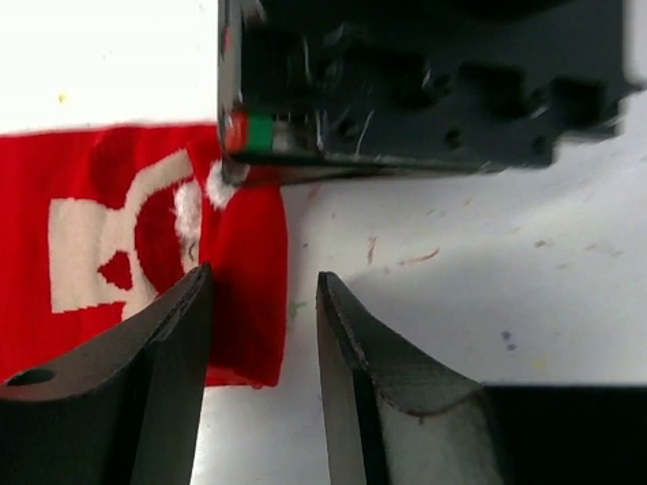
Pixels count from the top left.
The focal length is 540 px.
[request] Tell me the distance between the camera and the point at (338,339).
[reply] 9.6 cm.
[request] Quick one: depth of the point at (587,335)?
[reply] 17.7 cm.
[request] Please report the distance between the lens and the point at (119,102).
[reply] 17.8 cm.
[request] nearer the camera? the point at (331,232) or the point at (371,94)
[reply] The point at (371,94).
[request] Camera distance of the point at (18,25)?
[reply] 17.8 cm.
